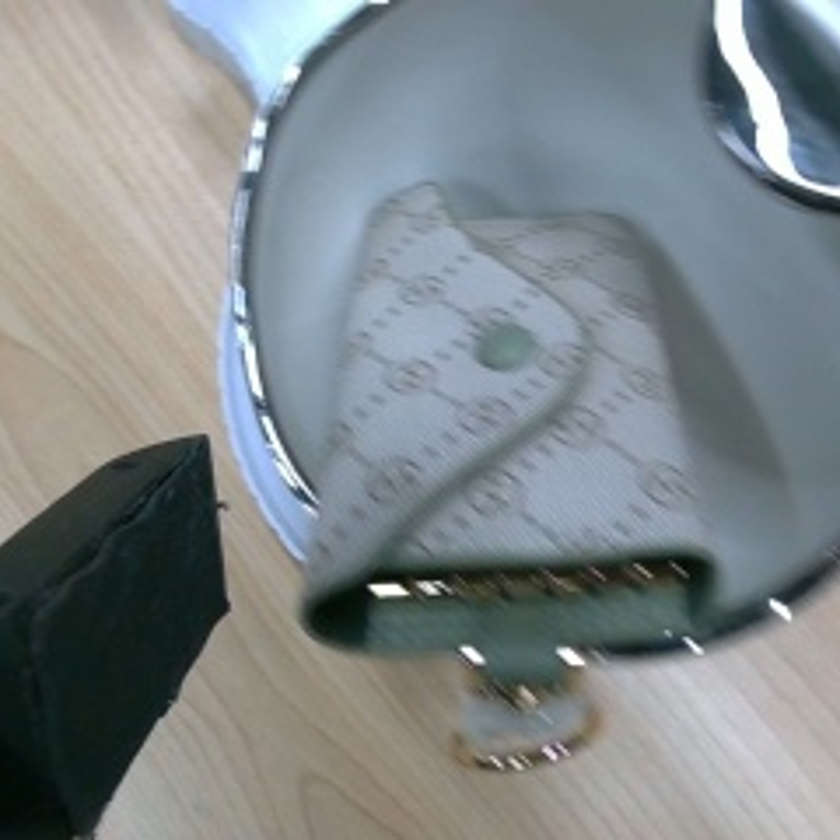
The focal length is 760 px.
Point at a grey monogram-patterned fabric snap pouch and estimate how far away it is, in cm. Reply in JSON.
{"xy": [512, 533], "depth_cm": 11.6}
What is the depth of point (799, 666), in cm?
21.0
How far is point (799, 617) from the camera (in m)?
0.213
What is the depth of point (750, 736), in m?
0.206
